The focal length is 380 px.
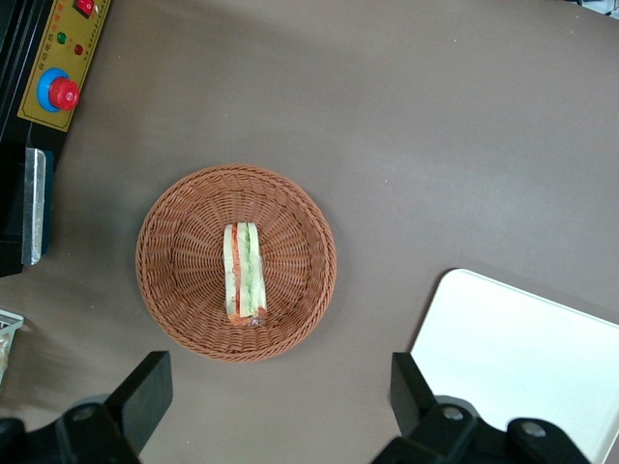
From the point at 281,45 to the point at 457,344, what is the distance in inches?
21.41

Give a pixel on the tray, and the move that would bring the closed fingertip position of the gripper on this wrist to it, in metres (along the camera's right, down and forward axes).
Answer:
(522, 359), offset (0.357, 0.148, 0.447)

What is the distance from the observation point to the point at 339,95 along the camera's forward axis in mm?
569

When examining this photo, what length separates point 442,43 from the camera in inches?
22.06

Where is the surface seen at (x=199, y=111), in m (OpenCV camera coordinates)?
(-0.172, -0.192, 0.571)

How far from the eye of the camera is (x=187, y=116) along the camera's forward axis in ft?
1.88

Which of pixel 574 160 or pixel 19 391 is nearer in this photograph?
pixel 574 160

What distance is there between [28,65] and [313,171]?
0.38m

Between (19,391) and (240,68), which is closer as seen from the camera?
(240,68)

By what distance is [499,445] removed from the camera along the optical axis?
0.320 feet

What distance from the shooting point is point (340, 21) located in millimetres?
557

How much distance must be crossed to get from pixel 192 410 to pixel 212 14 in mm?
629

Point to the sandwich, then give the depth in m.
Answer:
[244,273], 0.509 m

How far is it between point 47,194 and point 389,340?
564 mm

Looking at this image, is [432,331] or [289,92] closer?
[289,92]

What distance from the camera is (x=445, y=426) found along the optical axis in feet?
0.32

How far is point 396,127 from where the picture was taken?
574 millimetres

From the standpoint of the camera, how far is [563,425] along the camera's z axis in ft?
2.04

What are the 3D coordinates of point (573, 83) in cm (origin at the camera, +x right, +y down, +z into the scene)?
(39.6, -23.3, 56.6)
